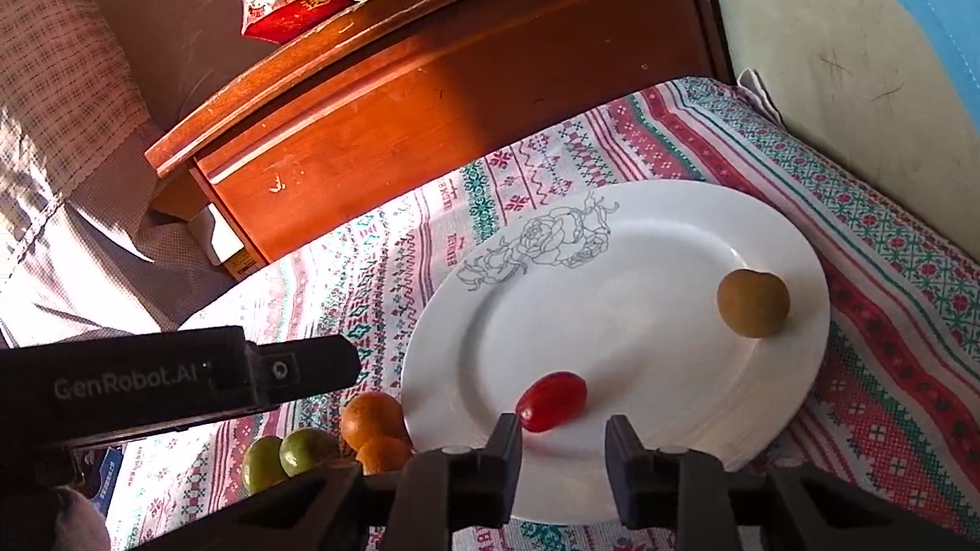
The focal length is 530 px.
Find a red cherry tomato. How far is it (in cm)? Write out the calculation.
Position in the image: (551, 401)
Opposite edges: (541, 378), (564, 424)
Span in pixels = √((564 - 541)² + (424 - 378)²) = 51 px
Actual span ≈ 2.1 cm
Depth = focal length · actual span / span in pixels = 530 · 2.1 / 51 = 21.8 cm
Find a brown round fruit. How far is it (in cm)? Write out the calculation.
Position in the image: (752, 301)
Opposite edges: (748, 338), (757, 271)
Span in pixels = √((757 - 748)² + (338 - 271)²) = 68 px
Actual span ≈ 2.7 cm
Depth = focal length · actual span / span in pixels = 530 · 2.7 / 68 = 21.0 cm
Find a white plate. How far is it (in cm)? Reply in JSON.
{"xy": [635, 251], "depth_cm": 27.9}
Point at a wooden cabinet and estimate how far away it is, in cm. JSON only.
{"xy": [452, 62], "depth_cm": 35.8}
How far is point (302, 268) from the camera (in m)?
0.400
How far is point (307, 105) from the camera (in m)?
0.357
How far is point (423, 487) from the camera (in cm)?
8.1
